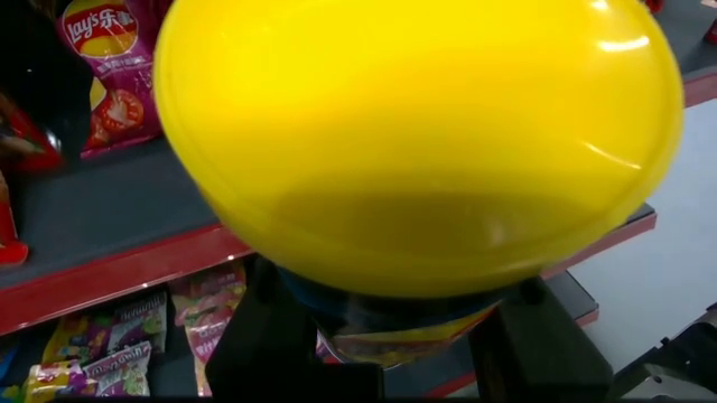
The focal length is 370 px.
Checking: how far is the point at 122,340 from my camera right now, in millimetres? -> 686
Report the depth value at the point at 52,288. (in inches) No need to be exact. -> 13
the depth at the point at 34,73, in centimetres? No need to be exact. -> 46
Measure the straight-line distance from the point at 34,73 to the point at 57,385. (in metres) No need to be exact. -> 0.53
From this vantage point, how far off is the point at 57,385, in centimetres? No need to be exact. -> 64
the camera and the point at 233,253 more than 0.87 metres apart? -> No
